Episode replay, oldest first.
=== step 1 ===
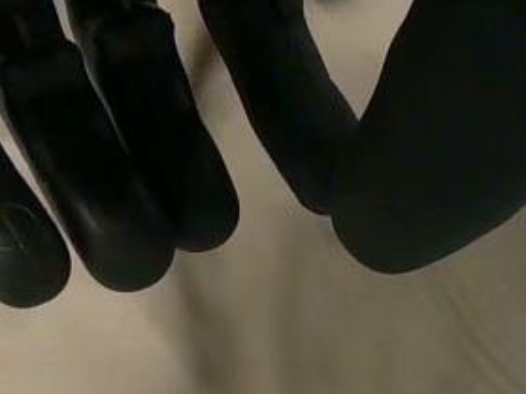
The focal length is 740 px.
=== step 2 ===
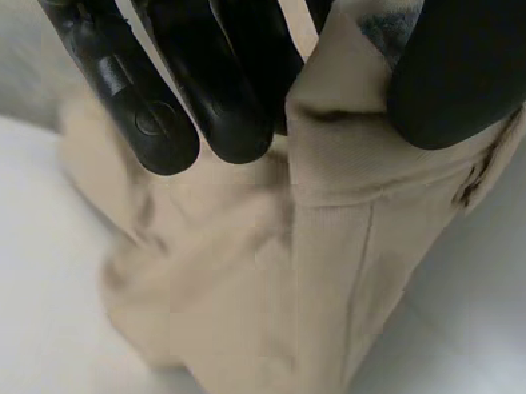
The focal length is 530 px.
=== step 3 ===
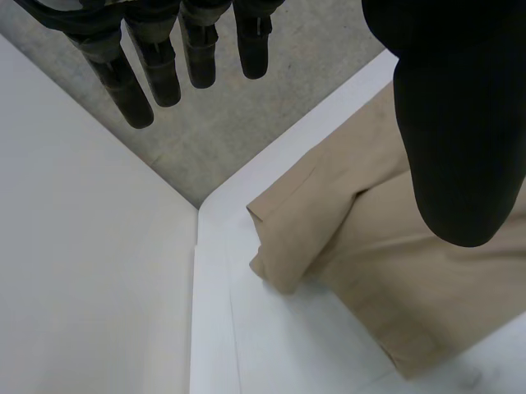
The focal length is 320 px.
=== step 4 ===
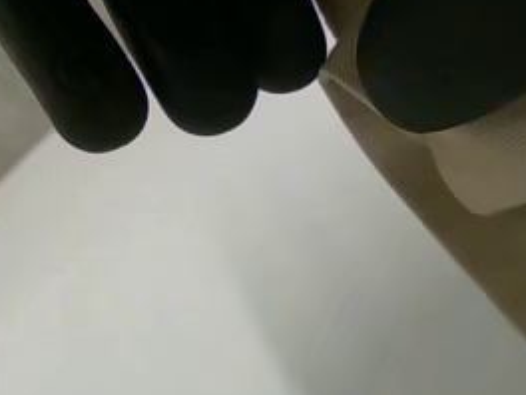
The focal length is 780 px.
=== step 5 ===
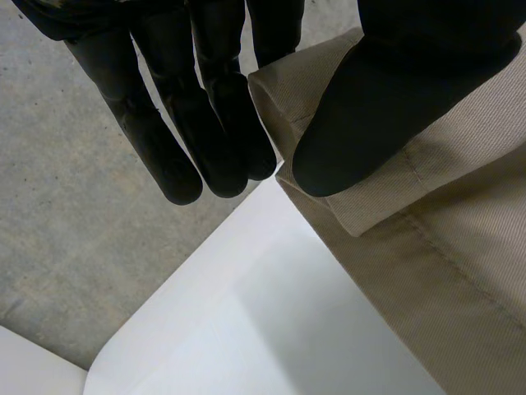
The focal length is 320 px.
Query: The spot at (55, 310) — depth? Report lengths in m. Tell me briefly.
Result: Depth: 0.470 m.
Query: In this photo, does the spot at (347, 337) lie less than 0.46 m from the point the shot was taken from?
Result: Yes.
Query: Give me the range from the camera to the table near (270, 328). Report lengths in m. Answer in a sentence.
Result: It's roughly 0.277 m from the lens.
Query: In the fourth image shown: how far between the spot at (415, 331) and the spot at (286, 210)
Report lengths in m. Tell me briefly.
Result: Approximately 0.101 m.
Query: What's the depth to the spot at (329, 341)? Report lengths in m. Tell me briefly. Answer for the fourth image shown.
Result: About 0.281 m.
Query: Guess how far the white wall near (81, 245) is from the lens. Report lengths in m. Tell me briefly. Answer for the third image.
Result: About 0.376 m.
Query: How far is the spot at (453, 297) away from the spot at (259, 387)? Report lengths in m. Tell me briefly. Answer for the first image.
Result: Approximately 0.066 m.
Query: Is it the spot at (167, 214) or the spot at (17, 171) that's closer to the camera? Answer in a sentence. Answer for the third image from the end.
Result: The spot at (17, 171) is nearer the lens.
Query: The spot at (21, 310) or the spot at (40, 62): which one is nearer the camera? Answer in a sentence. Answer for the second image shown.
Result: The spot at (21, 310) is closer to the camera.
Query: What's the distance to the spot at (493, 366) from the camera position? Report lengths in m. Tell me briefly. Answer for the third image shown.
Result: Estimated at 0.198 m.
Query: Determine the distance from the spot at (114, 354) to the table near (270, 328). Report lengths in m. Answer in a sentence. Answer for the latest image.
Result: I get 0.303 m.
